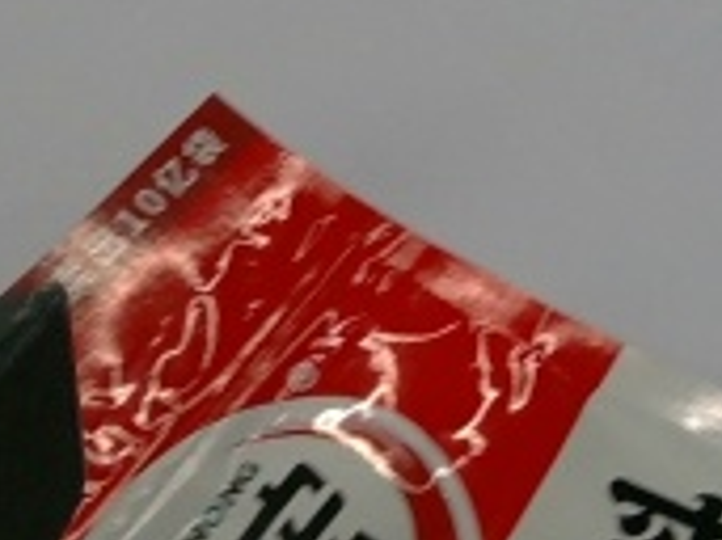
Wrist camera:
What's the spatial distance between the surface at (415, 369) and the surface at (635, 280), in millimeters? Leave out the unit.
51
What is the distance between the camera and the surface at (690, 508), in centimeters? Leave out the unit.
15.1
